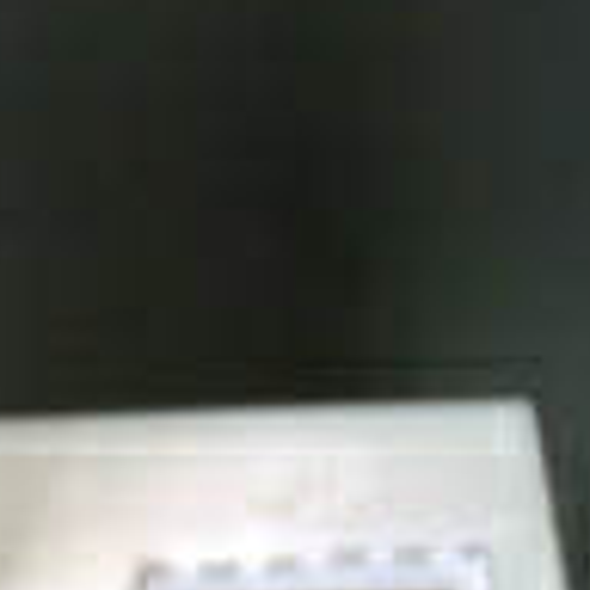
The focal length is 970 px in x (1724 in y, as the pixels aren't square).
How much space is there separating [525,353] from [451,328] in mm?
11

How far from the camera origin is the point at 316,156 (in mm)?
129

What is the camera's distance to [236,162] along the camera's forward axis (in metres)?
0.13

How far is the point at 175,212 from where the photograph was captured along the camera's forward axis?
0.13 meters

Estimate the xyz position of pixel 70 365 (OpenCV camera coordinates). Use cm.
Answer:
(-3.1, 0.5, 13.8)

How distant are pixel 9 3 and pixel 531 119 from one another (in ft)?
0.22

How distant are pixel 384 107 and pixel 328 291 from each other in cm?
1.7

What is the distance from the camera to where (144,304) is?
0.444 feet

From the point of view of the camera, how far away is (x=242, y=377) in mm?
137

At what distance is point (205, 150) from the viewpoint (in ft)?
0.43

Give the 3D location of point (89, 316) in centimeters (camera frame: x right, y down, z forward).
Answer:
(-2.8, 0.2, 13.6)

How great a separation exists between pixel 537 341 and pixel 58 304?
2.59 inches

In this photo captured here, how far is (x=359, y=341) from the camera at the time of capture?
0.441ft

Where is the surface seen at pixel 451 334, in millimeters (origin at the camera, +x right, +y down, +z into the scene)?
(22, 3, 133)

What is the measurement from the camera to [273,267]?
0.13 m

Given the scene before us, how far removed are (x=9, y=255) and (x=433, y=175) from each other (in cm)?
5.7

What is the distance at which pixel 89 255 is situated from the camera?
13.5cm

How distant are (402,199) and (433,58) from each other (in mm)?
12
